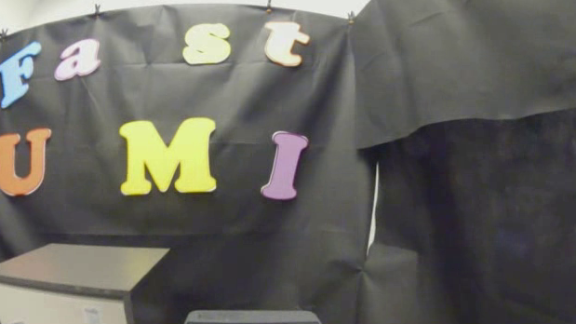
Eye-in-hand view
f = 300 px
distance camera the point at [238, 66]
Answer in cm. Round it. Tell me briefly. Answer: The point at [238, 66] is at a depth of 114 centimeters.
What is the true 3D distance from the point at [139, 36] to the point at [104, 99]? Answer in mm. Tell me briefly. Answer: The point at [139, 36] and the point at [104, 99] are 339 millimeters apart.
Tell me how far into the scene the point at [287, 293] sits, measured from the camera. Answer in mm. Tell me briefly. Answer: The depth of the point at [287, 293] is 1078 millimeters.
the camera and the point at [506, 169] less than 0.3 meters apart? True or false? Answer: false
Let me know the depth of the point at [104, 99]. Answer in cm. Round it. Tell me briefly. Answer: Along the camera's viewing axis, the point at [104, 99] is 96 centimeters out.
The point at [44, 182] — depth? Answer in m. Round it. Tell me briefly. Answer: Seen from the camera, the point at [44, 182] lies at a depth of 0.86 meters.
